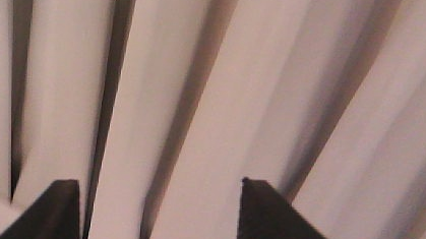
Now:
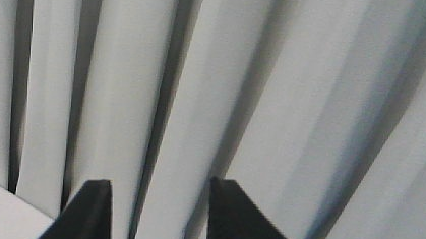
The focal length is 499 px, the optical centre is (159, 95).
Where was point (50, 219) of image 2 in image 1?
[1, 202]
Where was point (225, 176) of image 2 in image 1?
[185, 142]
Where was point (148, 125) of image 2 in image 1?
[99, 90]
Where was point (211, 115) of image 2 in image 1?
[166, 75]
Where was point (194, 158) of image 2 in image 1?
[150, 123]
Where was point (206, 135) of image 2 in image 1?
[162, 98]
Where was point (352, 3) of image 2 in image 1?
out of view
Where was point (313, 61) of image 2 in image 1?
[275, 7]
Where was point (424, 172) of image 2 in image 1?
[399, 126]
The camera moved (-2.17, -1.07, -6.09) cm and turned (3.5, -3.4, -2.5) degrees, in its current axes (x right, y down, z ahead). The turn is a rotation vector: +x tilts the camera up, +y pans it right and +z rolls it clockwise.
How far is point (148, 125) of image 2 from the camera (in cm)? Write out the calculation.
In image 1: (99, 90)
Lens distortion: small
Without the rotation = (99, 90) rotated by (-3.5, 3.4, 2.5) degrees = (128, 118)
Disparity in x = 128 - 148 = -20 px
Pixels from centre = 128 - 159 = -31 px
Depth = (focal length × move right - pixels from centre × move ahead) / disparity = (499 × (-2.17) - (-31) × (-6.09)) / (-20) = (-1082.83 - 188.79) / (-20) = -1271.62 / (-20) = 63.6 cm
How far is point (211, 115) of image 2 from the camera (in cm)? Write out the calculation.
In image 1: (166, 75)
Lens distortion: small
Without the rotation = (166, 75) rotated by (-3.5, 3.4, 2.5) degrees = (196, 106)
Disparity in x = 196 - 211 = -15 px
Pixels from centre = 196 - 159 = 37 px
Depth = (focal length × move right - pixels from centre × move ahead) / disparity = (499 × (-2.17) - 37 × (-6.09)) / (-15) = (-1082.83 - (-225.33)) / (-15) = -857.5 / (-15) = 57.2 cm
